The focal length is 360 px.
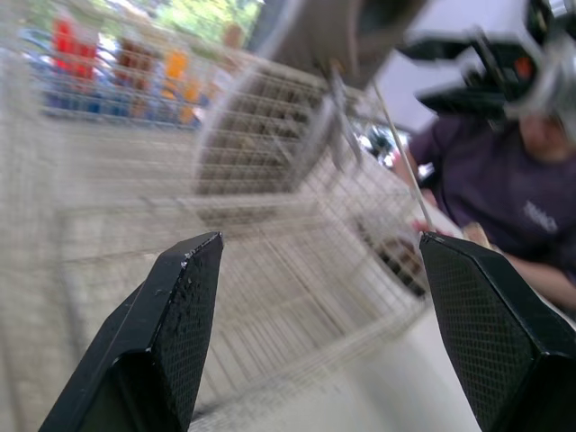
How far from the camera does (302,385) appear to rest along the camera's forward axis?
24.6 centimetres

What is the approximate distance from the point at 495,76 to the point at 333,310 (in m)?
0.247

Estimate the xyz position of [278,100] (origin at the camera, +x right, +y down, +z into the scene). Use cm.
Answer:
(-1.0, -8.6, 26.5)

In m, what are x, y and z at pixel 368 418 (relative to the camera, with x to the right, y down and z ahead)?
(0.055, 0.145, 0.254)

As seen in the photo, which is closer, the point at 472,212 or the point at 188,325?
the point at 188,325

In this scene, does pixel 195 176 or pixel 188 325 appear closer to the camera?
pixel 188 325

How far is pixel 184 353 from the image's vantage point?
68 millimetres

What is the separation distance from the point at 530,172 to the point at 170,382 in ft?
3.308

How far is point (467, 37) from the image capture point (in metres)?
0.301

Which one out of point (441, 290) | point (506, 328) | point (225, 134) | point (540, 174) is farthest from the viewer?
point (540, 174)

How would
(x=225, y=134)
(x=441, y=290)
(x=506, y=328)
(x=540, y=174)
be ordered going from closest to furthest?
1. (x=506, y=328)
2. (x=441, y=290)
3. (x=225, y=134)
4. (x=540, y=174)

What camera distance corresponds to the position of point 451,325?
83 millimetres

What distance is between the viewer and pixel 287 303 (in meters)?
0.308

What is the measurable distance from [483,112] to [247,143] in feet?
0.692

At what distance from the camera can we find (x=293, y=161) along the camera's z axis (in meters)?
0.327

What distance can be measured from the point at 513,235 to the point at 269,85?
860 mm

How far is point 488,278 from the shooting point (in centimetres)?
7.0

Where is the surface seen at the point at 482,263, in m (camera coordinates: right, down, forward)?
(0.040, 0.010, 0.074)

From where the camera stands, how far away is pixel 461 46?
302 mm

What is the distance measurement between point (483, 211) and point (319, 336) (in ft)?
2.517

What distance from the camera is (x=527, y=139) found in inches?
33.41

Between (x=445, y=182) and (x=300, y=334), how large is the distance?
2.554 ft

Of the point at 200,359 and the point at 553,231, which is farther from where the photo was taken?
the point at 553,231
